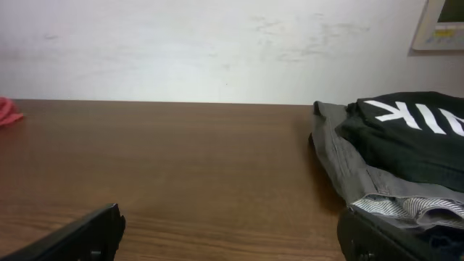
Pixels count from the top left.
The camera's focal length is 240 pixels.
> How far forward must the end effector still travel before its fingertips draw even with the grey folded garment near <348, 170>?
176 millimeters
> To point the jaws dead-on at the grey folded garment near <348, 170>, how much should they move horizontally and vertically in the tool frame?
148 millimeters right; 98 millimeters down
